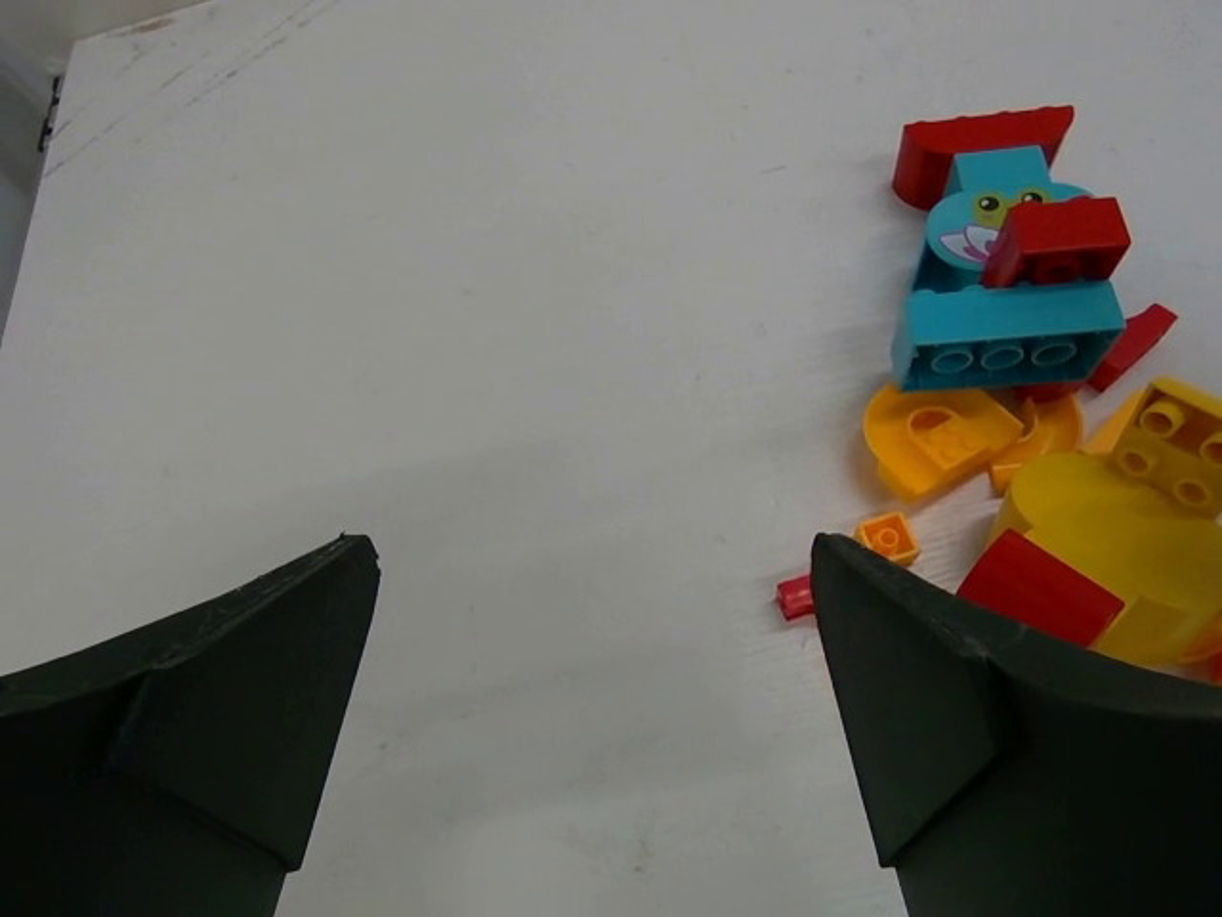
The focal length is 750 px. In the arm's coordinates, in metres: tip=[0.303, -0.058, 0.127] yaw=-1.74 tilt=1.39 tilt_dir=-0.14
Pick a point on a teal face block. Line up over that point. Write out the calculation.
Teal face block: at (974, 335)
Spot straight below the gripper: (661, 679)
Offset right in the picture ~ 0.109 m
Offset up in the picture ~ 0.090 m
Picture right, in the arm's axes = (cos(yaw), sin(yaw)) = (cos(-1.74), sin(-1.74)) = (-0.168, -0.986)
Picture up, in the arm's axes = (-sin(yaw), cos(yaw)) = (0.986, -0.168)
Move = offset right * picture right + offset up * picture up = 0.109 * (-0.168, -0.986) + 0.090 * (0.986, -0.168) = (0.070, -0.123) m
Goal = tip + move = (0.303, -0.058) + (0.070, -0.123) = (0.373, -0.181) m
Distance to move = sqrt(0.070**2 + (-0.123)**2) = 0.142 m
Lined up already (within 0.02 m)? 0.142 >= 0.02, so no
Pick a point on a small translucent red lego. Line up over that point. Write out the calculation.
Small translucent red lego: at (1142, 333)
Spot straight below the gripper: (661, 679)
Offset right in the picture ~ 0.178 m
Offset up in the picture ~ 0.106 m
Picture right, in the arm's axes = (cos(yaw), sin(yaw)) = (cos(-1.74), sin(-1.74)) = (-0.168, -0.986)
Picture up, in the arm's axes = (-sin(yaw), cos(yaw)) = (0.986, -0.168)
Move = offset right * picture right + offset up * picture up = 0.178 * (-0.168, -0.986) + 0.106 * (0.986, -0.168) = (0.075, -0.193) m
Goal = tip + move = (0.303, -0.058) + (0.075, -0.193) = (0.378, -0.251) m
Distance to move = sqrt(0.075**2 + (-0.193)**2) = 0.207 m
Lined up already (within 0.02 m)? 0.207 >= 0.02, so no
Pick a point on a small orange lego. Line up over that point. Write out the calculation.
Small orange lego: at (888, 535)
Spot straight below the gripper: (661, 679)
Offset right in the picture ~ 0.080 m
Offset up in the picture ~ 0.041 m
Picture right, in the arm's axes = (cos(yaw), sin(yaw)) = (cos(-1.74), sin(-1.74)) = (-0.168, -0.986)
Picture up, in the arm's axes = (-sin(yaw), cos(yaw)) = (0.986, -0.168)
Move = offset right * picture right + offset up * picture up = 0.080 * (-0.168, -0.986) + 0.041 * (0.986, -0.168) = (0.027, -0.086) m
Goal = tip + move = (0.303, -0.058) + (0.027, -0.086) = (0.330, -0.144) m
Distance to move = sqrt(0.027**2 + (-0.086)**2) = 0.090 m
Lined up already (within 0.02 m)? 0.090 >= 0.02, so no
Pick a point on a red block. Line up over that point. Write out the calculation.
Red block: at (1016, 581)
Spot straight below the gripper: (661, 679)
Offset right in the picture ~ 0.101 m
Offset up in the picture ~ 0.008 m
Picture right, in the arm's axes = (cos(yaw), sin(yaw)) = (cos(-1.74), sin(-1.74)) = (-0.168, -0.986)
Picture up, in the arm's axes = (-sin(yaw), cos(yaw)) = (0.986, -0.168)
Move = offset right * picture right + offset up * picture up = 0.101 * (-0.168, -0.986) + 0.008 * (0.986, -0.168) = (-0.009, -0.101) m
Goal = tip + move = (0.303, -0.058) + (-0.009, -0.101) = (0.294, -0.159) m
Distance to move = sqrt((-0.009)**2 + (-0.101)**2) = 0.101 m
Lined up already (within 0.02 m)? 0.101 >= 0.02, so no
